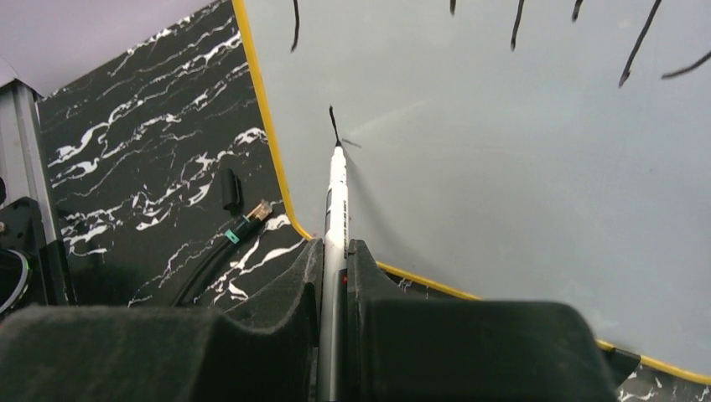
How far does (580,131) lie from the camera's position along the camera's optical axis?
0.14m

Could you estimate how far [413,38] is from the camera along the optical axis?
0.464 feet

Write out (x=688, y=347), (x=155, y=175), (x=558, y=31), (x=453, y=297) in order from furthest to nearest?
(x=155, y=175), (x=453, y=297), (x=688, y=347), (x=558, y=31)

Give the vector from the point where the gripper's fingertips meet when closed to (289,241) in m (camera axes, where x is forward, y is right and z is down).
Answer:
(0.154, -0.048, 0.013)

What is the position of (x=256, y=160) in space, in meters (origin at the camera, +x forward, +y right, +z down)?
(0.349, -0.096, -0.043)

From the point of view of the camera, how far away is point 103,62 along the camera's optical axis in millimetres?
511

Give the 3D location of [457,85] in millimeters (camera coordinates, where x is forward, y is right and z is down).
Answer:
(146, 41, -48)

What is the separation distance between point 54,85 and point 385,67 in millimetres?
565

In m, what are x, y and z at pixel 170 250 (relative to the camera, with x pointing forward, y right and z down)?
(0.320, -0.164, 0.041)

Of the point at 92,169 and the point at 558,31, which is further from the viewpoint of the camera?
the point at 92,169

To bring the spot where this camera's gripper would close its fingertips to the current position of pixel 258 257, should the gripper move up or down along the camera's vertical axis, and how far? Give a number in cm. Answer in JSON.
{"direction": "down", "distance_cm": 2.6}

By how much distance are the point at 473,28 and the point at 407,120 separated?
0.162ft

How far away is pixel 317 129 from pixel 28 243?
1.124 feet

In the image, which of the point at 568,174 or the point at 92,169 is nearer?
the point at 568,174

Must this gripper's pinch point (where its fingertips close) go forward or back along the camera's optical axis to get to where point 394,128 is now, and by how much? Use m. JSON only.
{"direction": "forward", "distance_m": 0.025}

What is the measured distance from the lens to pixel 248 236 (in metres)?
0.31

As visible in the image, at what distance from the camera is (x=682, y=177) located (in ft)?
0.43

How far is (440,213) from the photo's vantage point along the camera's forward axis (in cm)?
19.9

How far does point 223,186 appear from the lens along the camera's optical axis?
1.084 ft

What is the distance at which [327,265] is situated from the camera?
0.13 m

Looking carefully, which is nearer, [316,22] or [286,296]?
[286,296]

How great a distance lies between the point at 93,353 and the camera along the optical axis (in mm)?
31

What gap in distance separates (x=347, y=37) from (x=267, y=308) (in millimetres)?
122

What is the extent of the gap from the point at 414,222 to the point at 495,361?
18.4 centimetres

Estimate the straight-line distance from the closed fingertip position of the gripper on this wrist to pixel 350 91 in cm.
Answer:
7.5

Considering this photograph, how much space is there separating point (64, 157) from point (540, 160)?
1.565ft

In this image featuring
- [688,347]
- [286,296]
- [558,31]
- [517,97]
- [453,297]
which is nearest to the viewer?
[286,296]
